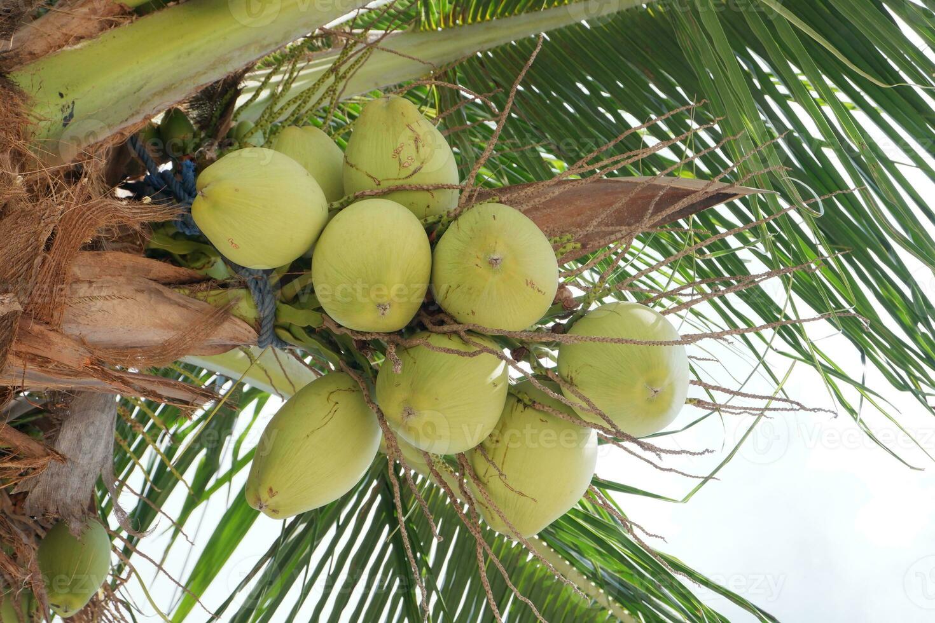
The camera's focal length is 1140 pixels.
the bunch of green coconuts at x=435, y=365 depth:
4.7 feet
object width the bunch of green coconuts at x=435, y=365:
2.0 feet
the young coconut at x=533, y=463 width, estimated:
0.5 feet
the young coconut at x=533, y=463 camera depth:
4.9 feet
